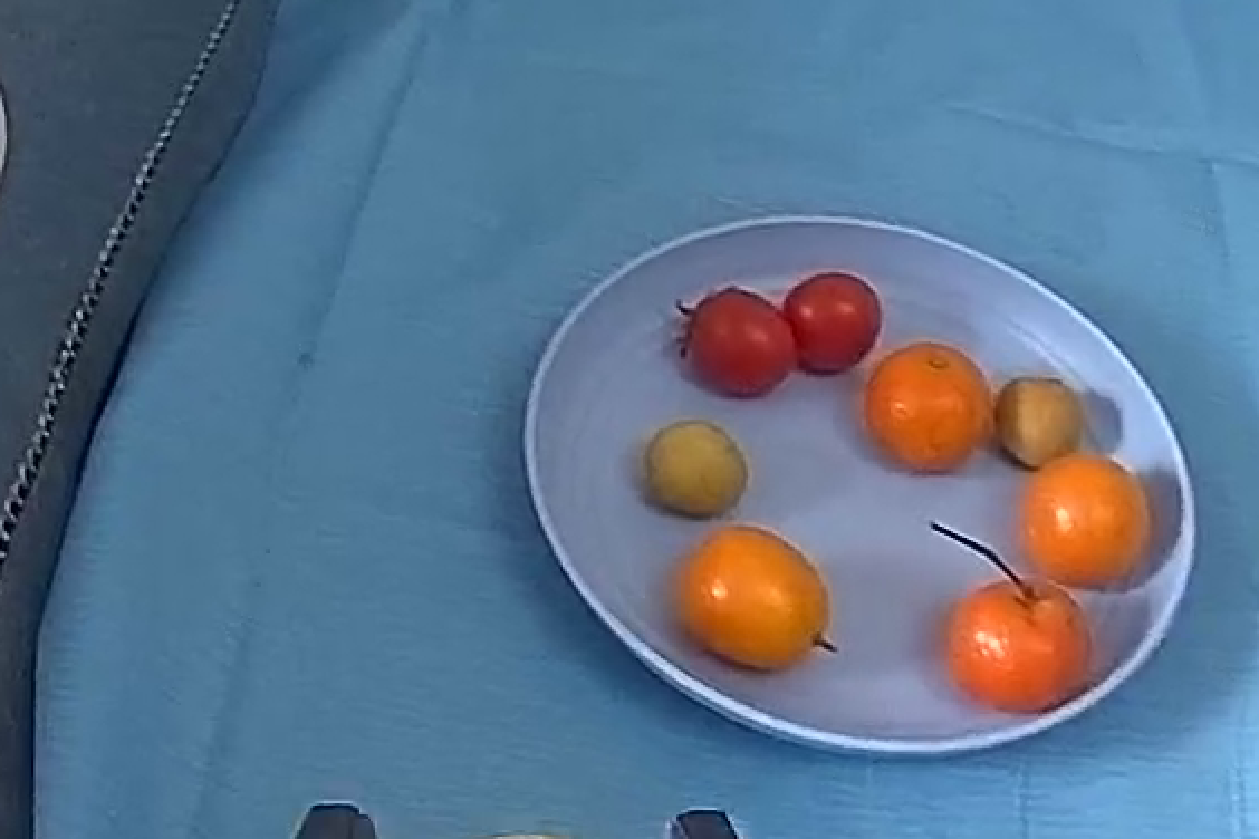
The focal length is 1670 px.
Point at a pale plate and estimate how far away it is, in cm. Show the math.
Position in the image: (603, 391)
Edges: (543, 355), (1171, 617)
Apparent span = sqrt((1171 - 543)^2 + (617 - 355)^2) = 680 px
Actual span ≈ 19.7 cm
Distance = focal length * actual span / apparent span = 1670 * 19.7 / 680 = 48.4 cm
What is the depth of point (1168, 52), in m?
0.635
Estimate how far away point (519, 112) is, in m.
0.589
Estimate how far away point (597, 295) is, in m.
0.500
